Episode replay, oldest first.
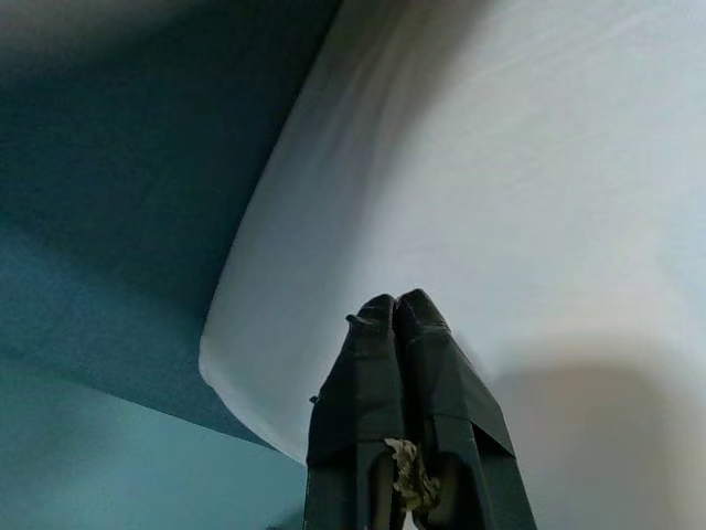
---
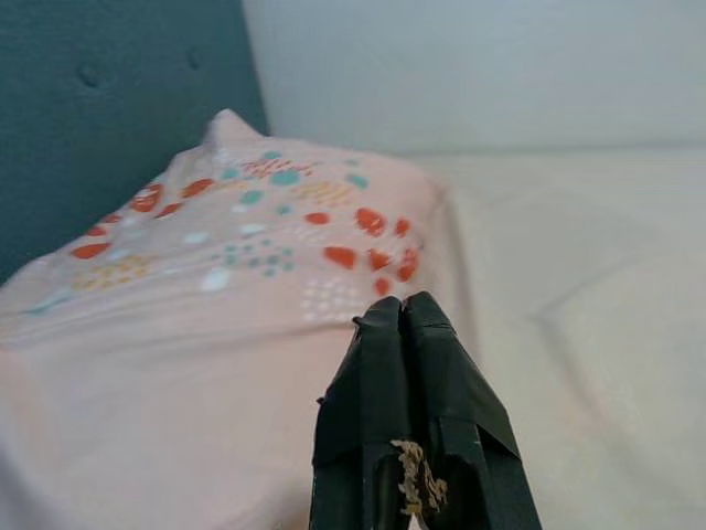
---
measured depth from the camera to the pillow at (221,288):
31.0 cm
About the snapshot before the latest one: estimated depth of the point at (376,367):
7.5 cm
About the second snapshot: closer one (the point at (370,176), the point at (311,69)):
the point at (370,176)
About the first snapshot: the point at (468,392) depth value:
7.2 cm
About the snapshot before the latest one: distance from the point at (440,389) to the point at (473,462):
1.2 cm
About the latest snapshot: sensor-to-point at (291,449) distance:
22.5 cm
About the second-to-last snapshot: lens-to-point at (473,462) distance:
6.3 cm
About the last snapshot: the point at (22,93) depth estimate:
43.0 cm
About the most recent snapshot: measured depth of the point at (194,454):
21.3 cm
